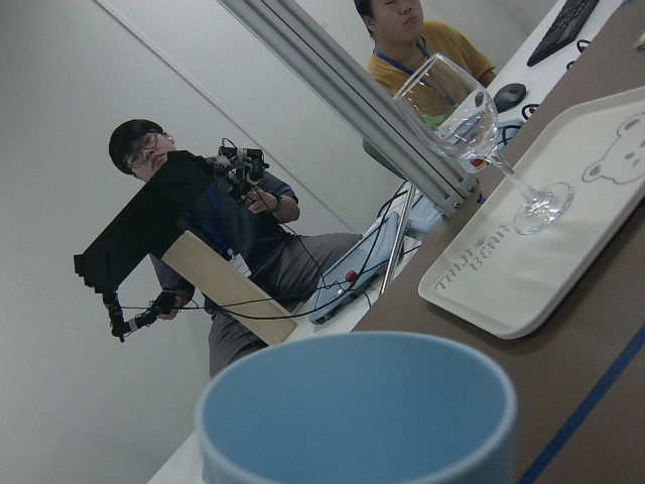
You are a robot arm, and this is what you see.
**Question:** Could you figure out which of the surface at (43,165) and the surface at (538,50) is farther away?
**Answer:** the surface at (43,165)

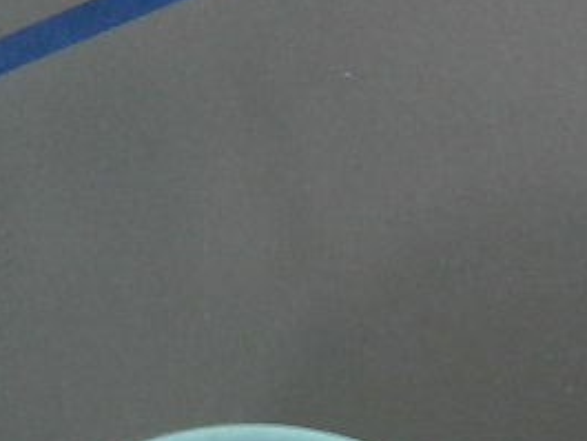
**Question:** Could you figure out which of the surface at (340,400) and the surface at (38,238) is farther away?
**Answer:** the surface at (38,238)

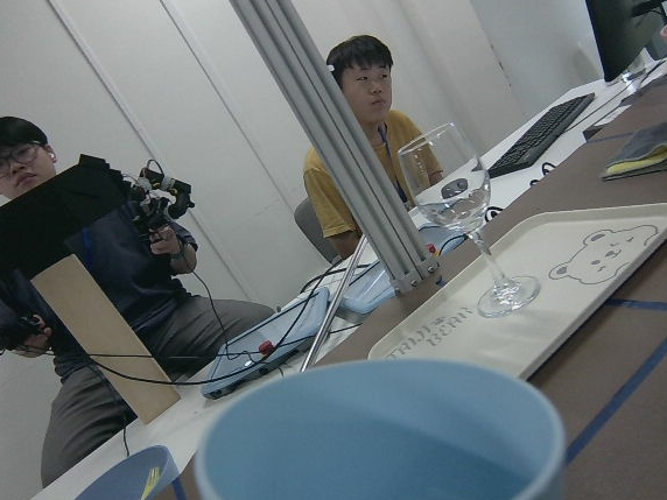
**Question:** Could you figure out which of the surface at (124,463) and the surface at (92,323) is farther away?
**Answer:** the surface at (92,323)

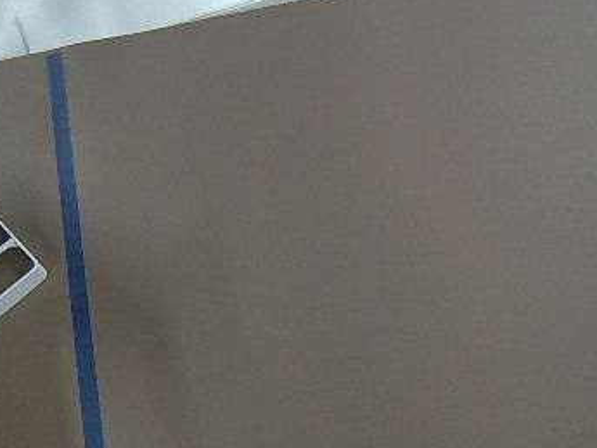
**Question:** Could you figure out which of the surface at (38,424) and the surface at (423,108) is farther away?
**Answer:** the surface at (423,108)

